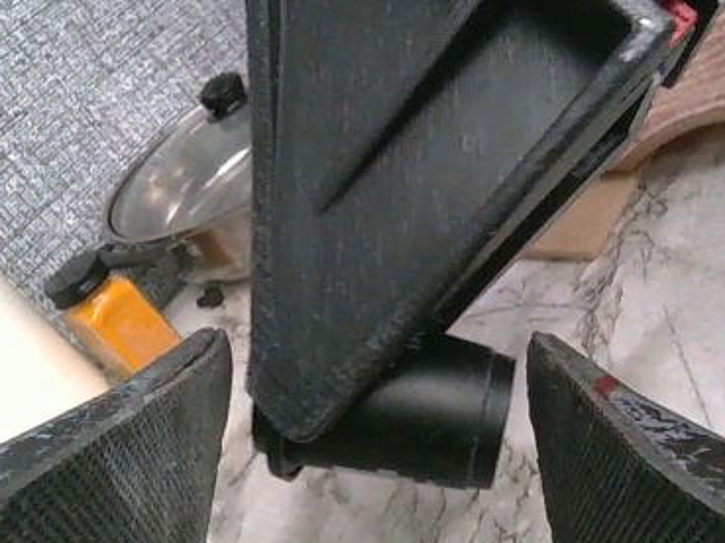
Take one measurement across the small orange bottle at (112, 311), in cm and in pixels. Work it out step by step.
Real size ~ 4.7 cm
Edges: (81, 339), (137, 289)
Size in pixels = sqrt((137 - 81)**2 + (339 - 289)**2) = 75 px
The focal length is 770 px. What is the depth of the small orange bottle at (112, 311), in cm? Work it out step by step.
Depth = focal length * real size / size in pixels = 770 * 4.7 / 75 = 48.3 cm
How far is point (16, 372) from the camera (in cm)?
45.7
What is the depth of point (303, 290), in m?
0.120
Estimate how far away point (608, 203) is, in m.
0.445
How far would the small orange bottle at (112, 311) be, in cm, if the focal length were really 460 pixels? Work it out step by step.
Depth = focal length * real size / size in pixels = 460 * 4.7 / 75 = 28.8 cm
